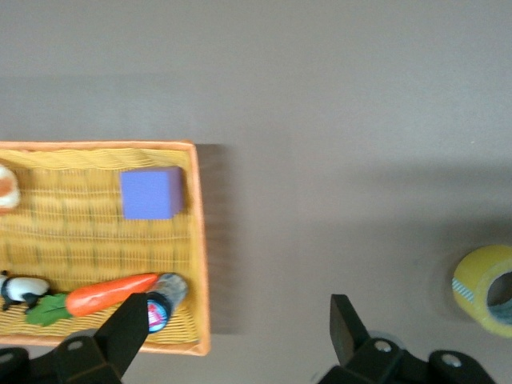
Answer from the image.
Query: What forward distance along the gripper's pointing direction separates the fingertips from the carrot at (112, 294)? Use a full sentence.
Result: Projected onto the approach axis, the distance from the fingertips to the carrot at (112, 294) comes to 10.6 inches.
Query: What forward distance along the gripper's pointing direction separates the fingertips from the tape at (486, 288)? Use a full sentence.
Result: Projected onto the approach axis, the distance from the fingertips to the tape at (486, 288) comes to 8.4 inches.
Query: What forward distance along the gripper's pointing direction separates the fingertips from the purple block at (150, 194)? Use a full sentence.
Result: Projected onto the approach axis, the distance from the fingertips to the purple block at (150, 194) comes to 8.7 inches.
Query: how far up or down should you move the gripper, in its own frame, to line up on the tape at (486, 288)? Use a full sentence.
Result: The TCP, moving up or down in the gripper frame to center on the tape at (486, 288), needs to go 2.8 inches down.
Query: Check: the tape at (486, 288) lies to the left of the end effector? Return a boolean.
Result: False
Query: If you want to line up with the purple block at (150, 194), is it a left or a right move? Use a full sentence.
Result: The lateral correction needed for the purple block at (150, 194) is to the left.
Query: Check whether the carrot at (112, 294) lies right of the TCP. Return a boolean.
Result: False
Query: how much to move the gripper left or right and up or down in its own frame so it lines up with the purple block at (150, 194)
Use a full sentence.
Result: Aligning the claw with the purple block at (150, 194) in the gripper frame takes 4.9 inches left and 1.8 inches up.
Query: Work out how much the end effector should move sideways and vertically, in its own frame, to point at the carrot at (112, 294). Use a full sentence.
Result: The sideways and vertical offset from the gripper's axis to the carrot at (112, 294) is 7.9 inches left and 4.1 inches down.
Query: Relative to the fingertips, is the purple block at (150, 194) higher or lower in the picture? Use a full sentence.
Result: The purple block at (150, 194) is higher in the picture.
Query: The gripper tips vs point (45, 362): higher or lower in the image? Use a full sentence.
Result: In the image, the gripper tips appear higher than point (45, 362).
